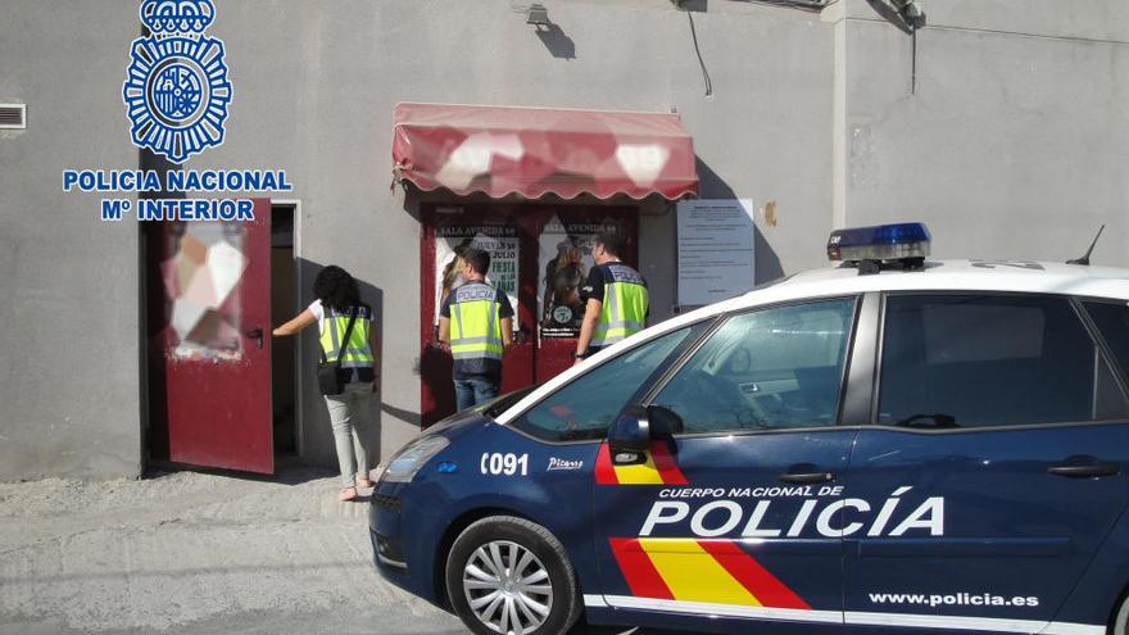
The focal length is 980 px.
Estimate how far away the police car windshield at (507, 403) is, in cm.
481.4
